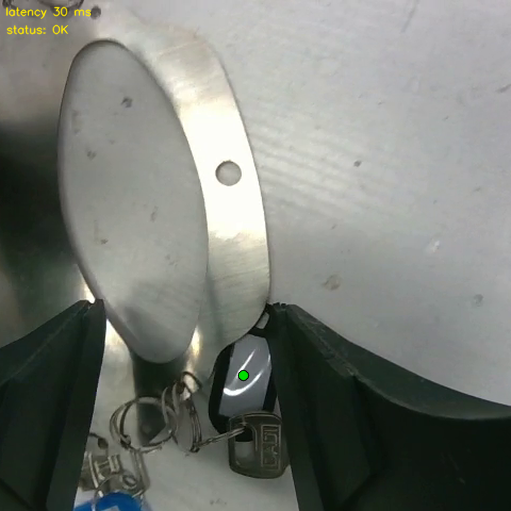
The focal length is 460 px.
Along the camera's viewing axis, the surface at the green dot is 6.2 in out.
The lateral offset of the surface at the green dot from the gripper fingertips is 0.8 in right.
